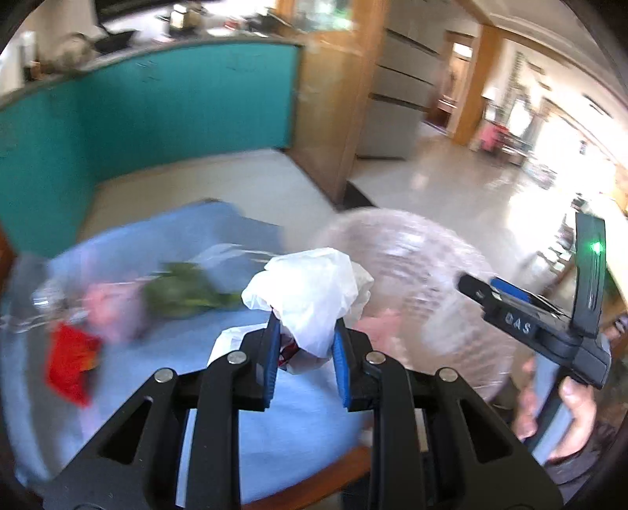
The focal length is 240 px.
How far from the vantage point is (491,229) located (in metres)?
1.337

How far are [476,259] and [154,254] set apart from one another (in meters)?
0.447

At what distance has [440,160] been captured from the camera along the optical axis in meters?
2.075

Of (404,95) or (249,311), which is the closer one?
(249,311)

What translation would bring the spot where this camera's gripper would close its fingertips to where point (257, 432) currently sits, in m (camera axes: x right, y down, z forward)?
(-0.038, 0.115, 0.026)

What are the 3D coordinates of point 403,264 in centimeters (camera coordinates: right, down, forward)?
(15.7, 1.9, 35.7)

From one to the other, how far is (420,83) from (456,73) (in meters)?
3.280

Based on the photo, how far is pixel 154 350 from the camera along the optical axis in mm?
194

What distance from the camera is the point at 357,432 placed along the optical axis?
155mm

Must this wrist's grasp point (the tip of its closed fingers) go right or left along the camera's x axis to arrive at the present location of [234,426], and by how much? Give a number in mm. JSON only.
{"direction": "left", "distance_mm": 18}

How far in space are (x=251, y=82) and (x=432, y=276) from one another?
4.402 feet

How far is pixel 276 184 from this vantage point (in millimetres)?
1262

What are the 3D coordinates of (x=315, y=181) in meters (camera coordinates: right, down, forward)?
(0.066, -0.405, 1.323)

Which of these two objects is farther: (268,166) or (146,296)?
(268,166)

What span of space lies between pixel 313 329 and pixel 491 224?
1.919 m

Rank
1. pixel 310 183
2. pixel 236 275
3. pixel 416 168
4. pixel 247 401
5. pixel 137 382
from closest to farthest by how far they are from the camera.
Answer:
pixel 247 401 → pixel 137 382 → pixel 236 275 → pixel 310 183 → pixel 416 168

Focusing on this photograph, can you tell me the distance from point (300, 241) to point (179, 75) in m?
1.084

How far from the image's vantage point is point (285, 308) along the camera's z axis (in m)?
0.106

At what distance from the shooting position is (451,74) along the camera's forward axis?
2963 mm

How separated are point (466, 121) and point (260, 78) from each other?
353.5cm

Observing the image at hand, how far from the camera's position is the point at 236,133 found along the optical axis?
1.294 meters

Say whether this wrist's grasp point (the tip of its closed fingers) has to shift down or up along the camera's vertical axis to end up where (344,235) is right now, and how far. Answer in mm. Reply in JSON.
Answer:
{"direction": "up", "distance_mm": 54}

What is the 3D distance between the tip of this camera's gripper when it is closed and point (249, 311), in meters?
0.123

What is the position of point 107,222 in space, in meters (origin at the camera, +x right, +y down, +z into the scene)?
(-0.975, -0.149, 0.899)

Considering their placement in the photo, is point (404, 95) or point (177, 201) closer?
point (177, 201)

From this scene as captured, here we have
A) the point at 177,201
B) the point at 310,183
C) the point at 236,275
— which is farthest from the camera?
the point at 310,183

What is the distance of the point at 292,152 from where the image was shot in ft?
4.923
